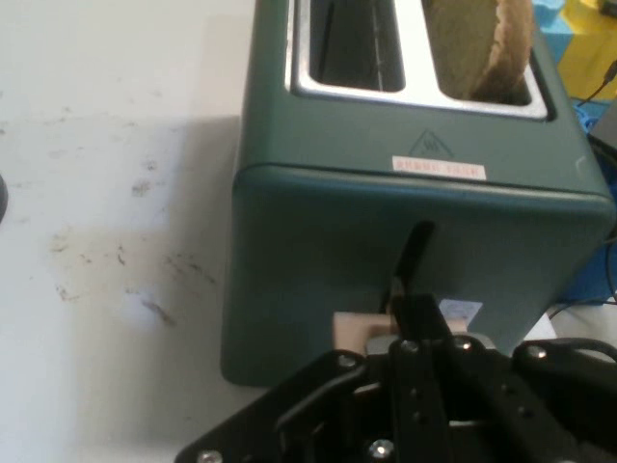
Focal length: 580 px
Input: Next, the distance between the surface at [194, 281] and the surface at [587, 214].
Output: 21.0 centimetres.
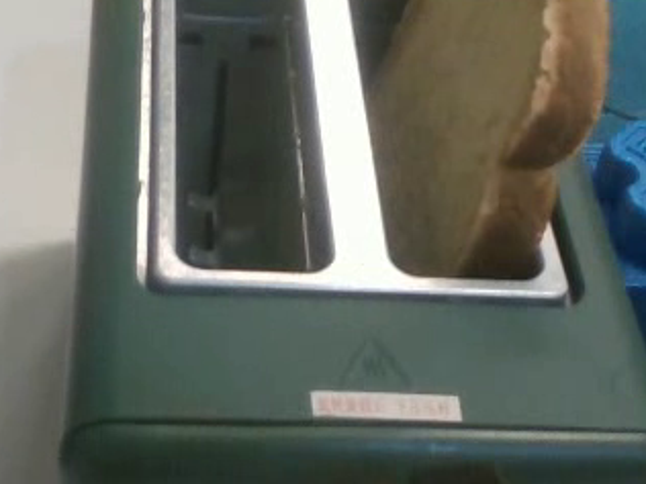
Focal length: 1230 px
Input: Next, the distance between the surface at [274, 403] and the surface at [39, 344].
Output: 21.9 centimetres.
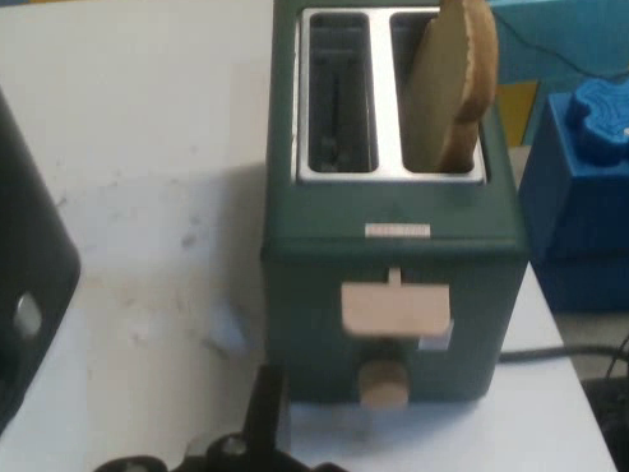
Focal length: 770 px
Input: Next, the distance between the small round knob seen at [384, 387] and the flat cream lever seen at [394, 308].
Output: 7.6 centimetres.
